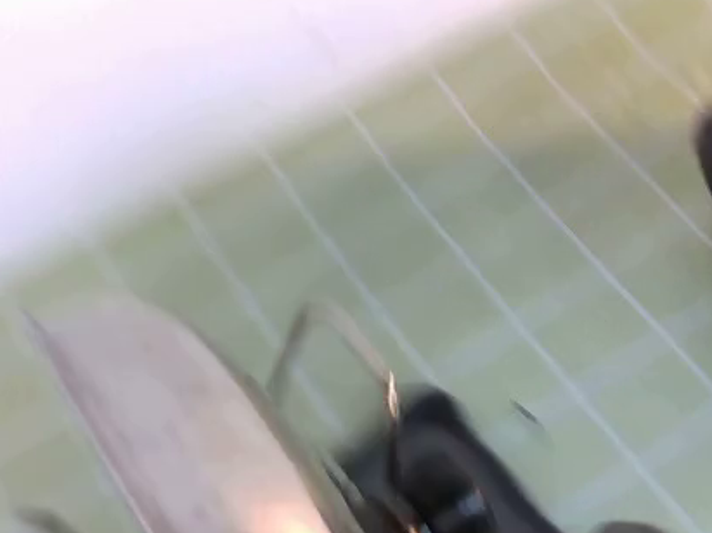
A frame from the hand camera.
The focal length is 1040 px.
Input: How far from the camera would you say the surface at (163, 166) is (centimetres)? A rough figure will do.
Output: 54 cm
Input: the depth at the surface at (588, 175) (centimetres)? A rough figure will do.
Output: 54 cm
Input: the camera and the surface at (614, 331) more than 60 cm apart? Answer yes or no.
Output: No
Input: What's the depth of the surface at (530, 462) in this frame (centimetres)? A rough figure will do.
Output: 46 cm
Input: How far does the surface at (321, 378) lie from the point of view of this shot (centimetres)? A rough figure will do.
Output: 49 cm
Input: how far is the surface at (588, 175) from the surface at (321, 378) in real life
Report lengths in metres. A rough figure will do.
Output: 0.17 m
